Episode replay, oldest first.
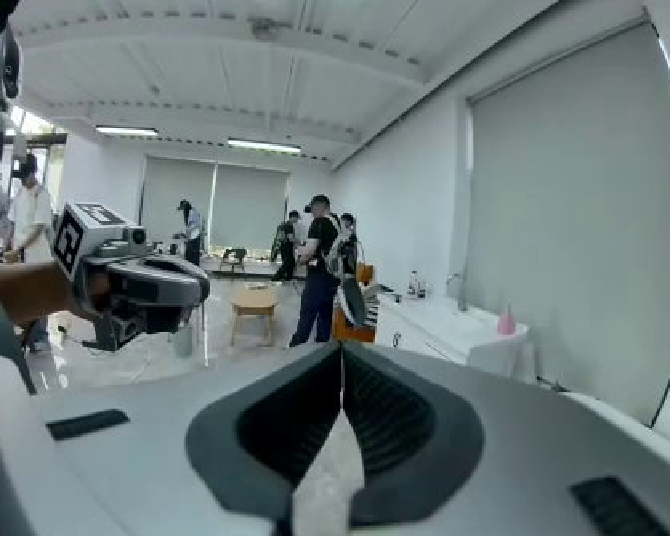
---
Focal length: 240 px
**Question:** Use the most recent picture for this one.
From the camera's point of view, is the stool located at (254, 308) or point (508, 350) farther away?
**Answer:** The stool located at (254, 308).

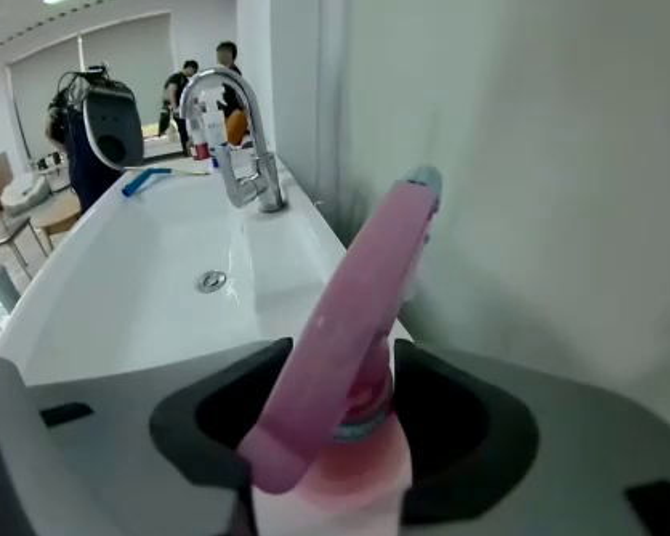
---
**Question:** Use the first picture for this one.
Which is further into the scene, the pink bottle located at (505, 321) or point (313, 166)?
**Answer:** Point (313, 166) is deeper.

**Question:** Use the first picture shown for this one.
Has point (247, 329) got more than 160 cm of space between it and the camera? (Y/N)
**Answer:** Y

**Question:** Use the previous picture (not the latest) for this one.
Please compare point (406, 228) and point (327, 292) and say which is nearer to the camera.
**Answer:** Point (327, 292) is closest.

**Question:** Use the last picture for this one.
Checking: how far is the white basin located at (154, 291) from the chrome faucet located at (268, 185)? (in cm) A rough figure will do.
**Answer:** It's about 29 cm.

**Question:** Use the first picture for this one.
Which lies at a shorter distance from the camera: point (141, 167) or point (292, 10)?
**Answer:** Point (292, 10) is closer to the camera.

